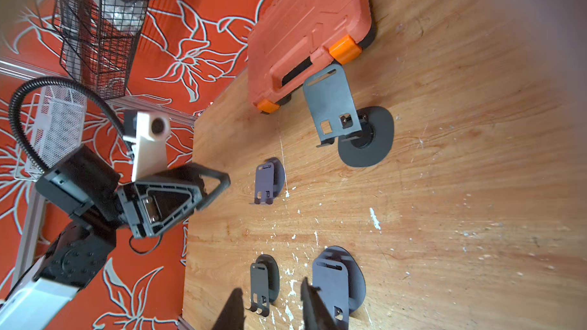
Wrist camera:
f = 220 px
Prompt: Is the separation between the dark round disc at (366,151) and the tool tip below 21 cm? Yes or no?
Response: No

